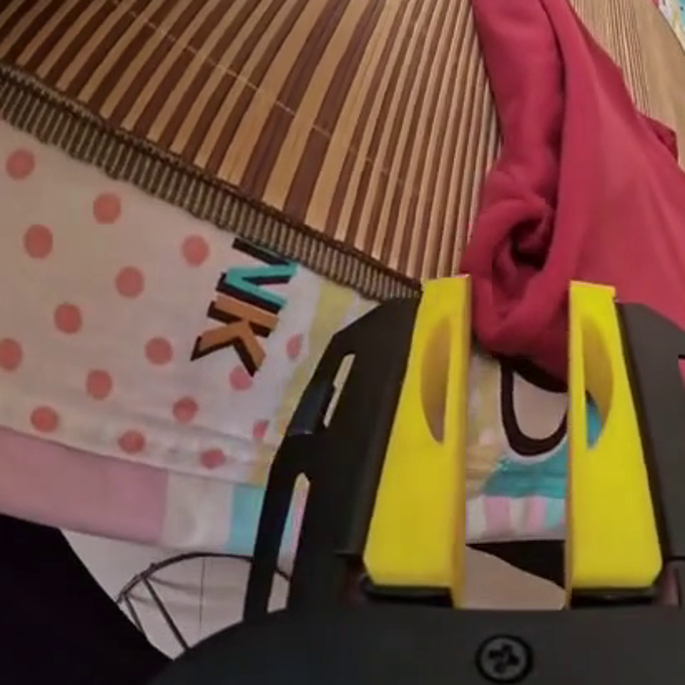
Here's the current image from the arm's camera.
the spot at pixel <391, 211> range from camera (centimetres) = 26
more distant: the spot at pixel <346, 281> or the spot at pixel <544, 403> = spot at pixel <544, 403>
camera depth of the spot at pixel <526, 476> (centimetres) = 33
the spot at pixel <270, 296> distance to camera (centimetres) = 23
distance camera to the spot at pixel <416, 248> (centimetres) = 27
